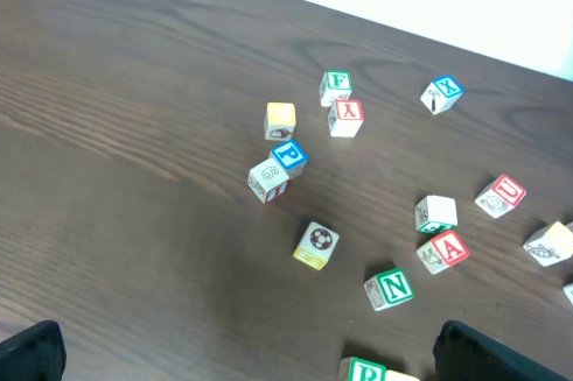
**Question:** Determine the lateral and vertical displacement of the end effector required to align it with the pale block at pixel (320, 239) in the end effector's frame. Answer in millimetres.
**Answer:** Shift 69 mm to the right and 110 mm down.

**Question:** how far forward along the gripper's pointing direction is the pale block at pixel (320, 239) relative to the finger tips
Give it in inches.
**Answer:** Close to 9.4 in.

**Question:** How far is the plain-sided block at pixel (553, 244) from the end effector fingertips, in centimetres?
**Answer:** Roughly 41.9 cm.

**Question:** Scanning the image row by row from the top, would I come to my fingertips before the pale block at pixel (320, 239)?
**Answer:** No.

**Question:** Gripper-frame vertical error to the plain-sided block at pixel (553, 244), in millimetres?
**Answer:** Move the gripper 125 mm down.

